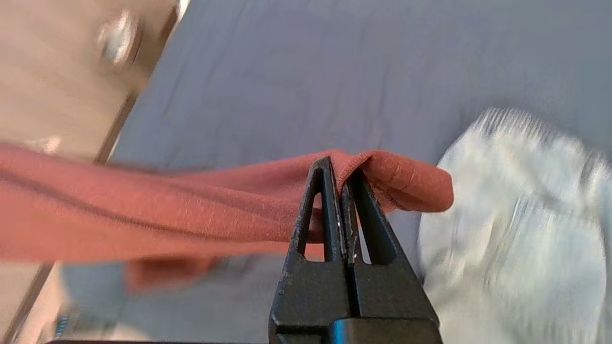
the surface at [136, 62] range from camera: 40.8 inches
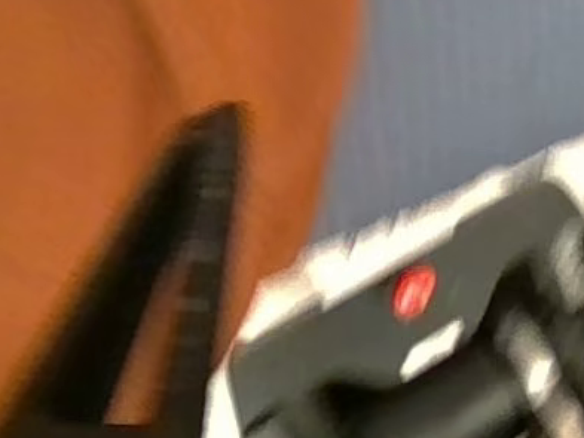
the surface at [34, 155] range from camera: 8.4 inches
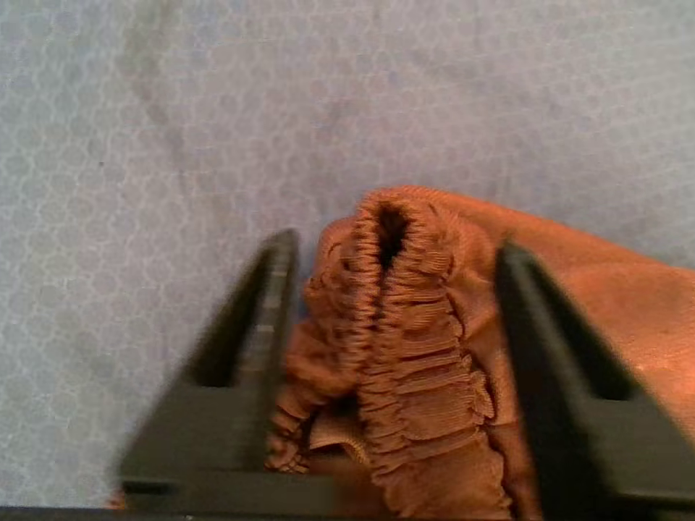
the gathered elastic waistband seen at [414, 348] range from camera: 5.2 inches
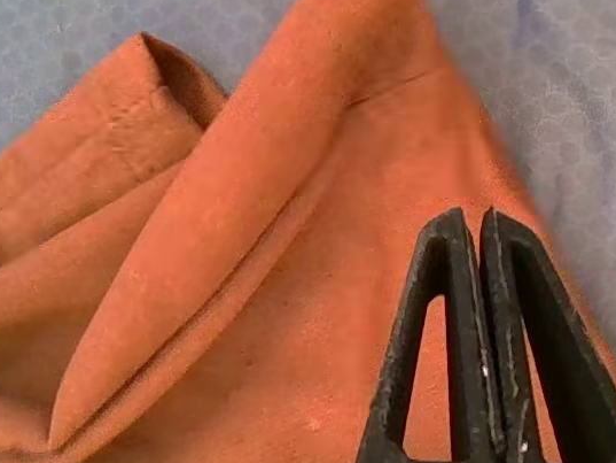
the surface at [562, 276] range from camera: 7.6 inches
